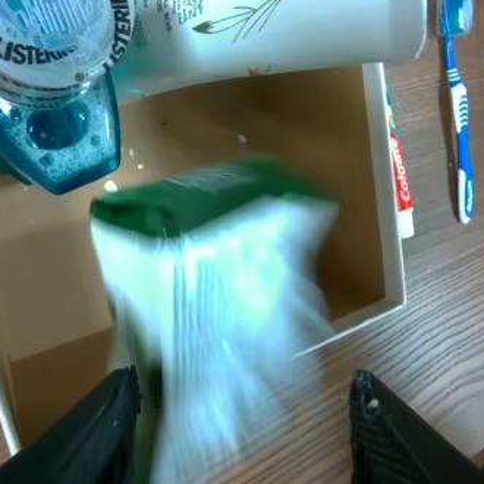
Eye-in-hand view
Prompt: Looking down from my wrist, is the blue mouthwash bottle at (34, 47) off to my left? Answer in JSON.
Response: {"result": true}

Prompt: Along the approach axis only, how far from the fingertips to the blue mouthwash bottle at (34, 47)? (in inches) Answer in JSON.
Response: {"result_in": 0.6}

